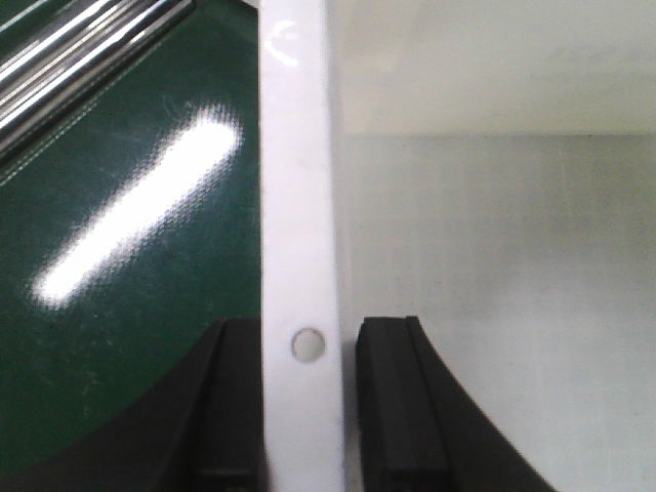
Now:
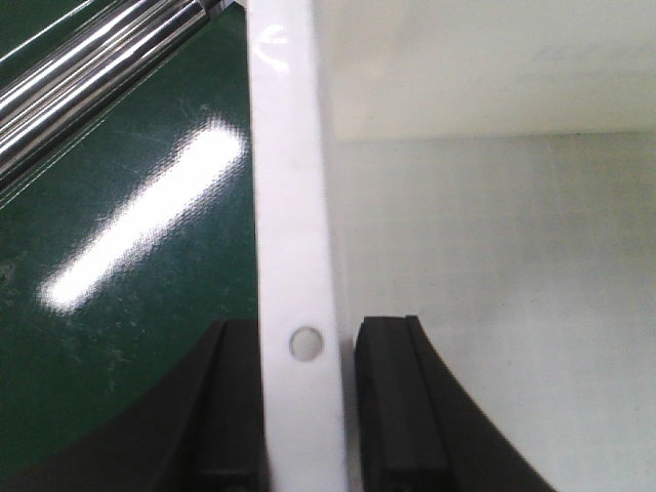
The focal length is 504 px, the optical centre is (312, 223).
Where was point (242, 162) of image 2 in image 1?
[229, 165]
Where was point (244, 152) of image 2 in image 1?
[232, 154]
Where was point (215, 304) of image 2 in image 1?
[199, 321]
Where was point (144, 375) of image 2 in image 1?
[120, 399]
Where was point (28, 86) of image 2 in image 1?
out of view
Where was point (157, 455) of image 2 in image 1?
on the gripper
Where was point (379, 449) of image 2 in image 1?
on the gripper
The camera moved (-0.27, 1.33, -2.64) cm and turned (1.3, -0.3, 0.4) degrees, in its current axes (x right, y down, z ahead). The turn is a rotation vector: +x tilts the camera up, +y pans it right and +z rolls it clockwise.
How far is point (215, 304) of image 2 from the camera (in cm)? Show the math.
Same point in image 1: (199, 321)
Lens distortion: small
Corrected for the turn = (199, 321) rotated by (-1.3, 0.3, -0.4) degrees = (202, 334)
Shift in y = 334 - 304 = 30 px
Pixels from centre = 334 - 223 = 111 px
Depth = (focal length * move down - pixels from centre * move ahead) / shift = (504 * 1.33 - 111 * (-2.64)) / 30 = (670.32 - (-293.04)) / 30 = 963.36 / 30 = 32.1 cm
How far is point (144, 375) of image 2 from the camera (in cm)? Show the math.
Same point in image 1: (120, 399)
Lens distortion: small
Corrected for the turn = (120, 399) rotated by (-1.3, 0.3, -0.4) degrees = (123, 413)
Shift in y = 413 - 375 = 38 px
Pixels from centre = 413 - 223 = 190 px
Depth = (focal length * move down - pixels from centre * move ahead) / shift = (504 * 1.33 - 190 * (-2.64)) / 38 = (670.32 - (-501.6)) / 38 = 1171.92 / 38 = 30.8 cm
